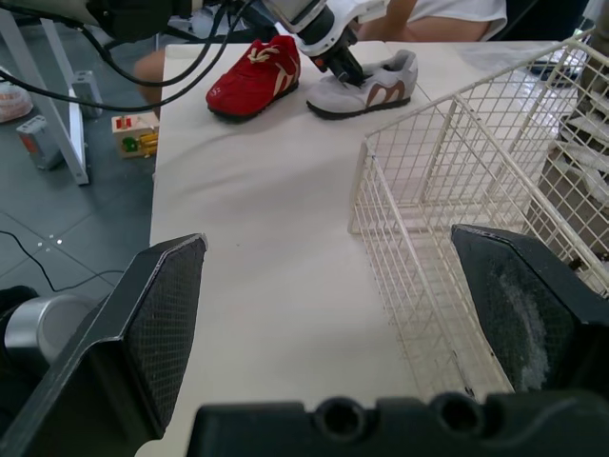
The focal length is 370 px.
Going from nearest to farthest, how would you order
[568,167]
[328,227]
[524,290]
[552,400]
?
[552,400] → [524,290] → [568,167] → [328,227]

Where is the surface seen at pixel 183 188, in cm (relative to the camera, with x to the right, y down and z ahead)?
(-12.8, -4.2, 39.0)

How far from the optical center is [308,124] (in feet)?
1.595

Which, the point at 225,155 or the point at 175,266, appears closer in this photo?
the point at 175,266

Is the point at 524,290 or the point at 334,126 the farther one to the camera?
the point at 334,126

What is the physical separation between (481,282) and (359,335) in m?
0.215

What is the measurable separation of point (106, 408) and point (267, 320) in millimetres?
238

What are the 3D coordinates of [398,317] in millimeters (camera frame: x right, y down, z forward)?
(76, 72, 303)

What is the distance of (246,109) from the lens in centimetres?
45.6

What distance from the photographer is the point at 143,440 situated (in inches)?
2.65

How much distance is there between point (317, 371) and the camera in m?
0.268

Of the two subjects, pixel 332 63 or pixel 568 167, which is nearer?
pixel 568 167

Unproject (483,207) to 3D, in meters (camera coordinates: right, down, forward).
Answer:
(0.181, -0.023, 0.374)

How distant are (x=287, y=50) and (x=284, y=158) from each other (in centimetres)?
15.9

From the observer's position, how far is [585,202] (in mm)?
255

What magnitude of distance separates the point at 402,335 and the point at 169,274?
24.8 cm

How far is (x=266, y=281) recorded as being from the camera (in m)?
0.319

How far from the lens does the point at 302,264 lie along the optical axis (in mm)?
333

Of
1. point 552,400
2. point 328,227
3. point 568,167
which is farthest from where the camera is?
point 328,227

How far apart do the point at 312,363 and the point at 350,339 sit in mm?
36

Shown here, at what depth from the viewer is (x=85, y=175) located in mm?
1388

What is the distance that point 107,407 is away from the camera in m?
0.059

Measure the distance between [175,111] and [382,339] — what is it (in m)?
0.384
